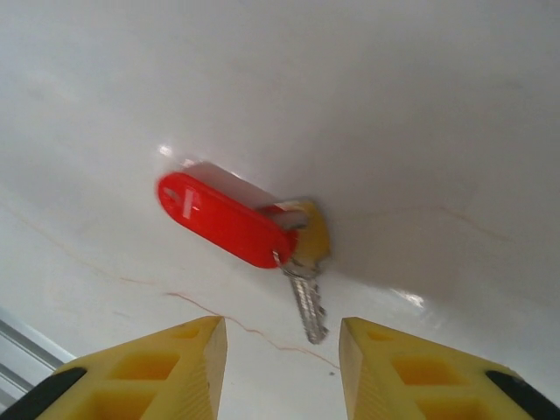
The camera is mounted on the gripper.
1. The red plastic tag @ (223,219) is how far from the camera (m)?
0.107 meters
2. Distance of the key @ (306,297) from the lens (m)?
0.116 meters
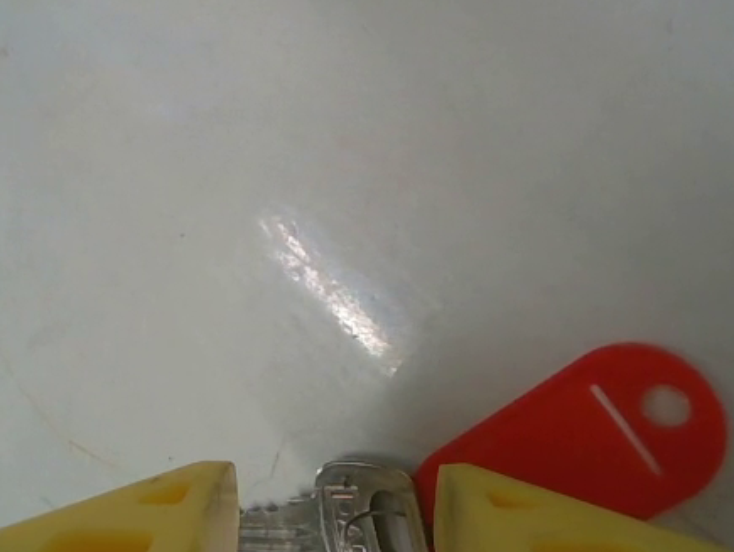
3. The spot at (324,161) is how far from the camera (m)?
0.112 meters
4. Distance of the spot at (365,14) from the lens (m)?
0.107 meters
